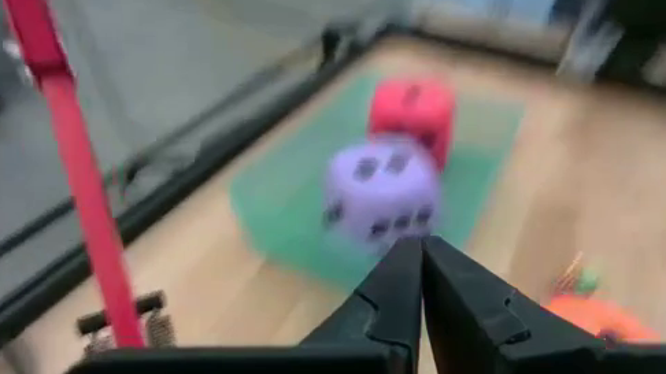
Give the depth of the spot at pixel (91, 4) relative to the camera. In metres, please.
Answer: 3.202 m.
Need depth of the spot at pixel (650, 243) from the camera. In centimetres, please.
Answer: It's 39.8 cm away.
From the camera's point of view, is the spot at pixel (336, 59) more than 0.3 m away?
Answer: Yes
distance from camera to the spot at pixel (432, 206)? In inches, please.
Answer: The spot at pixel (432, 206) sits about 13.2 in away.
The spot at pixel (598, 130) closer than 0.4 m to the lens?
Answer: No
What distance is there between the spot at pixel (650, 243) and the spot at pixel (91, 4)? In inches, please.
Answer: That's roughly 144.7 in.
